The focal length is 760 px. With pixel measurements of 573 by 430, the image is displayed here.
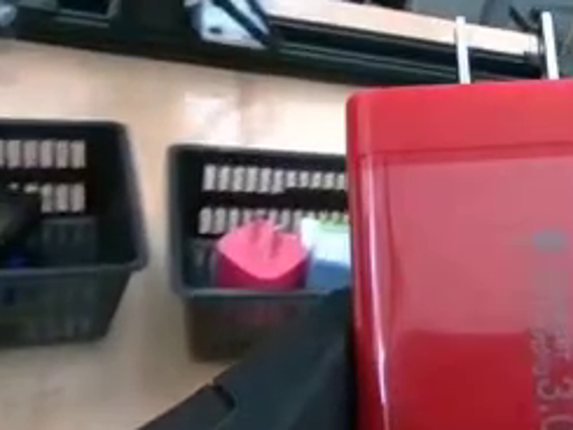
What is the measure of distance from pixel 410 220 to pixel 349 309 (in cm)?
1.4

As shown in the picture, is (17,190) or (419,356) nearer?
(419,356)

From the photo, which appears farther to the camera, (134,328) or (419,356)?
(134,328)

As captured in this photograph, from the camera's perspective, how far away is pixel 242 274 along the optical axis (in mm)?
345

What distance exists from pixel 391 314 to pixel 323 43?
0.550 meters

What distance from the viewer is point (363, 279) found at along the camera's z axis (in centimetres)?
9.1

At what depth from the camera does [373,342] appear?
0.088 meters

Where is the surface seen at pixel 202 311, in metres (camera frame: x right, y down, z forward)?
(-0.032, 0.039, 0.322)

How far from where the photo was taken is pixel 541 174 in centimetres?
8.8

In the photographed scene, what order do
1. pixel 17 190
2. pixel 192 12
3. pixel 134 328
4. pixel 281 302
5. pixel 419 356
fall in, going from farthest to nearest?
pixel 192 12 > pixel 17 190 > pixel 134 328 > pixel 281 302 > pixel 419 356

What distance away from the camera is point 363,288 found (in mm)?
90

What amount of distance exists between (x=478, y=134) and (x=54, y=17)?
1.670ft

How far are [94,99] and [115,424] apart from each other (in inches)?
10.01

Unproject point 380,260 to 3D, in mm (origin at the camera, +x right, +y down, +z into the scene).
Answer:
(11, 5, 90)

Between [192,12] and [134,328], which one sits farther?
[192,12]

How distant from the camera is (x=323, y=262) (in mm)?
347

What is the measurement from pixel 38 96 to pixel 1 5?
0.265 ft

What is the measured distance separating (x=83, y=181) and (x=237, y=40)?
0.701 ft

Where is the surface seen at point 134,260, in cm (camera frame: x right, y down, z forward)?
(-5.9, 1.8, 32.6)

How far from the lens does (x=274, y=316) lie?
329 mm

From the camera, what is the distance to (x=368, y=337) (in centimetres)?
8.9

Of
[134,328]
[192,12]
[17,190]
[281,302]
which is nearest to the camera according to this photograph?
[281,302]

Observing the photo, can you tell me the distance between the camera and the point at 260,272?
0.343 m
